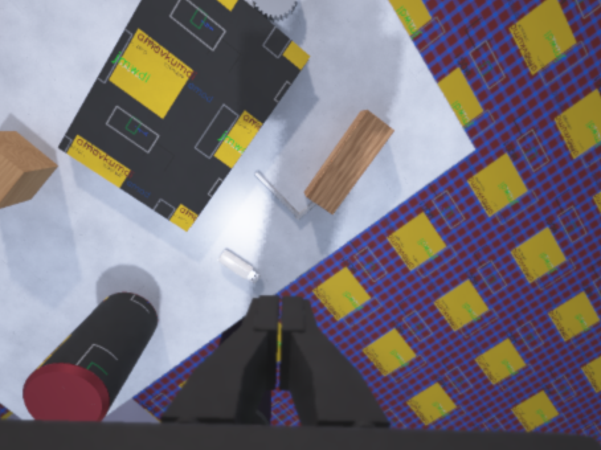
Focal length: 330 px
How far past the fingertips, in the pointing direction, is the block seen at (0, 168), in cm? 17.5 centimeters
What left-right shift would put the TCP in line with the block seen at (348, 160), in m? right 0.060 meters
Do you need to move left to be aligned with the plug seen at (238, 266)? yes
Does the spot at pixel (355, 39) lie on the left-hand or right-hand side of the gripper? right
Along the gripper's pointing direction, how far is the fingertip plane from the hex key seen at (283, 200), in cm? 22.4 centimeters
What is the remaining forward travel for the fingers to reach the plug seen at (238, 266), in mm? 215 millimeters
